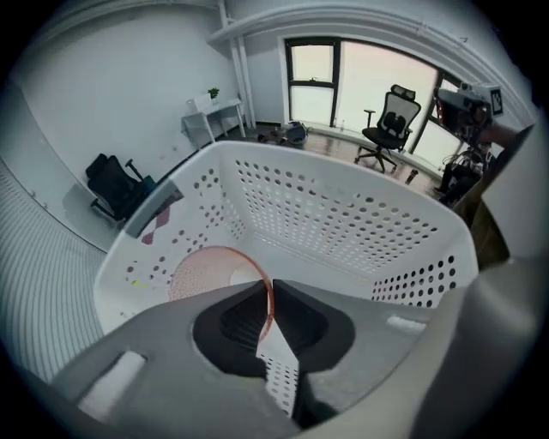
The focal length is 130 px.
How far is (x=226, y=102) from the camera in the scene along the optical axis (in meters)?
1.677

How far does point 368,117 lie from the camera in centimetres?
126.9

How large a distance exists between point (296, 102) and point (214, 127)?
1785mm

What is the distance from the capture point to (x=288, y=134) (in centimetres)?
207.3

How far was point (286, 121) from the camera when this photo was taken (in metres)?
2.431

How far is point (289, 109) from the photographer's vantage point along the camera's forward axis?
2330mm

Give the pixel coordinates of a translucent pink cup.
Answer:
(210, 269)

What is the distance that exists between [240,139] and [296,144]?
1125 mm

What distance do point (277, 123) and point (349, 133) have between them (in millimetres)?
1522

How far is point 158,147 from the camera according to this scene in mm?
1491

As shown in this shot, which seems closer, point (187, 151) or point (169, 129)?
point (169, 129)

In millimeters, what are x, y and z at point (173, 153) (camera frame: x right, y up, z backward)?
(-1671, 1107, -1768)

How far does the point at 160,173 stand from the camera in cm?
171.4

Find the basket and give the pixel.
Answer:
(343,167)

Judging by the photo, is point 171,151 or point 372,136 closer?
point 372,136

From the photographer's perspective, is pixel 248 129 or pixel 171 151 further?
pixel 248 129

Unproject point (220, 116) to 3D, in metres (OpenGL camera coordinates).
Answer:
(-1.049, 2.109, -2.179)

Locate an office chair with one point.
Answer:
[389, 121]

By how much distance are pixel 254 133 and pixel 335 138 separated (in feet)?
5.335

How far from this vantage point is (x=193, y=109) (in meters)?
1.464
